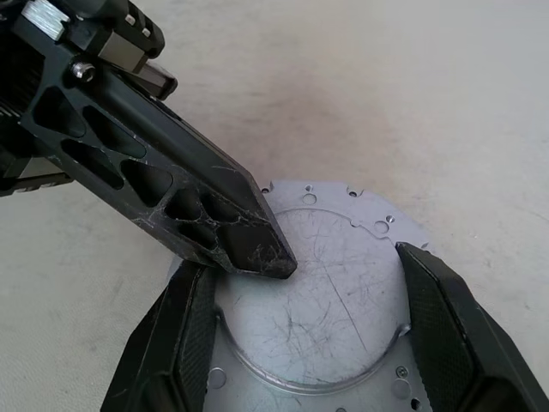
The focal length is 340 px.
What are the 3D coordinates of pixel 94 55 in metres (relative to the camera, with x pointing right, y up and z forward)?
(-0.040, 0.034, 0.077)

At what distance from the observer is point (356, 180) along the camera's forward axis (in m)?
0.158

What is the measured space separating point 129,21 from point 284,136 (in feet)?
0.337

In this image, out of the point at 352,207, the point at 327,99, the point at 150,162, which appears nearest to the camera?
the point at 150,162

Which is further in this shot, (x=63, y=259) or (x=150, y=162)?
(x=63, y=259)

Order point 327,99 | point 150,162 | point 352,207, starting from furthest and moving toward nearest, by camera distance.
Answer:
point 327,99 → point 352,207 → point 150,162

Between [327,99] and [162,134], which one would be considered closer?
[162,134]

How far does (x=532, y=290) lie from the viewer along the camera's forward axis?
0.121 m

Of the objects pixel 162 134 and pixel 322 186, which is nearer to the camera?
pixel 162 134

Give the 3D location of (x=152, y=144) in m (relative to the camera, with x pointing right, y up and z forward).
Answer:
(-0.027, 0.014, 0.076)

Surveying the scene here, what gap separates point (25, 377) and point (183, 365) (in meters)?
0.079

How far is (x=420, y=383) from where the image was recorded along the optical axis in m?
0.084

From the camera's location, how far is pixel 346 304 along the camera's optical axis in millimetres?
93

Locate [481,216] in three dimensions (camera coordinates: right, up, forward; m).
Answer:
(0.089, -0.005, 0.142)

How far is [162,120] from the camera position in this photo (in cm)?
7.8

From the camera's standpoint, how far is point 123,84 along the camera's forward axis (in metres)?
0.078

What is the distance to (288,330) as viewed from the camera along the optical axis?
9.0cm

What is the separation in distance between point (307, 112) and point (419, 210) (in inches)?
3.11

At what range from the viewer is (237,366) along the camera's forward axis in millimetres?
88

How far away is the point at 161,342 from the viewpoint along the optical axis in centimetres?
6.6

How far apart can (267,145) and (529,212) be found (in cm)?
12.0

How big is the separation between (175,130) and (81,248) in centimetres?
8.7

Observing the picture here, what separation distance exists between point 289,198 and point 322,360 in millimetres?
51
